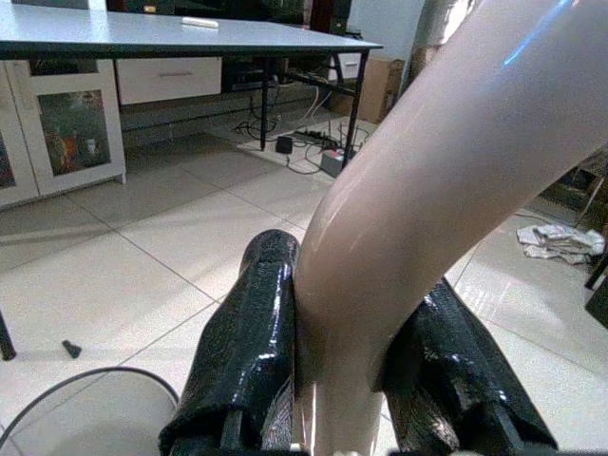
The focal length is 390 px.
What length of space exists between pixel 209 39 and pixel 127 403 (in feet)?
2.791

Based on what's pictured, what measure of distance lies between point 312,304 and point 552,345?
1.265 meters

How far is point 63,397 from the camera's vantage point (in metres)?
0.572

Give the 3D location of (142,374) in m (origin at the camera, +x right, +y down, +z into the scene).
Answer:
(-0.248, 0.236, 0.601)

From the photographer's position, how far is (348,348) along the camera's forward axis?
0.214 feet

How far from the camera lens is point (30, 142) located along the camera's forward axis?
1229 millimetres

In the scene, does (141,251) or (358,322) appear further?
(141,251)

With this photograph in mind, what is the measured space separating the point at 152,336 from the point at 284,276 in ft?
3.211

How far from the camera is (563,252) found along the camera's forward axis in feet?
4.982

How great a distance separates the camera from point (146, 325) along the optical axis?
0.962m

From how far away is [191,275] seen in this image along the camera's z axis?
3.705 ft

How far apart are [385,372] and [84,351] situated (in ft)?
3.286

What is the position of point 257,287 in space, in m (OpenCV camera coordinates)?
(-0.007, 0.011, 0.064)

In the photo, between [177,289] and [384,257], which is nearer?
[384,257]

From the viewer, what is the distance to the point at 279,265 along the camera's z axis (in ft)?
0.232

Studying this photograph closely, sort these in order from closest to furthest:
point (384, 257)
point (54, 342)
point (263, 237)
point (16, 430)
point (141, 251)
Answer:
point (384, 257) < point (263, 237) < point (16, 430) < point (54, 342) < point (141, 251)

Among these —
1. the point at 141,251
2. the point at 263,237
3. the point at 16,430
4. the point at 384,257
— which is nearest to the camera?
the point at 384,257

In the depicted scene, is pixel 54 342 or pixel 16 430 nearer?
pixel 16 430

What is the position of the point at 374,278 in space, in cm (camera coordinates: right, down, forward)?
(1.1, 0.8, 5.7)

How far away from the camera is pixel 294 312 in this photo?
6.6 centimetres

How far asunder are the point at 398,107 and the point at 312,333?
0.132ft

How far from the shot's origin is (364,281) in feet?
0.190
